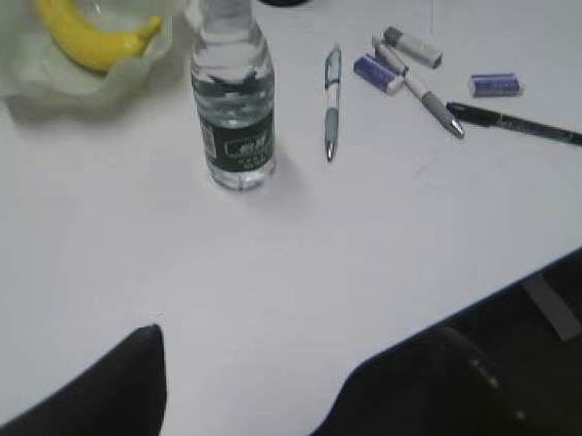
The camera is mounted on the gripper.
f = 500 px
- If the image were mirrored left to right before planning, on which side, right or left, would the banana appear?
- right
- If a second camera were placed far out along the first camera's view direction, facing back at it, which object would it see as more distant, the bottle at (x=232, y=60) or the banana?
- the bottle
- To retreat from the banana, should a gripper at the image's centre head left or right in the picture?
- right
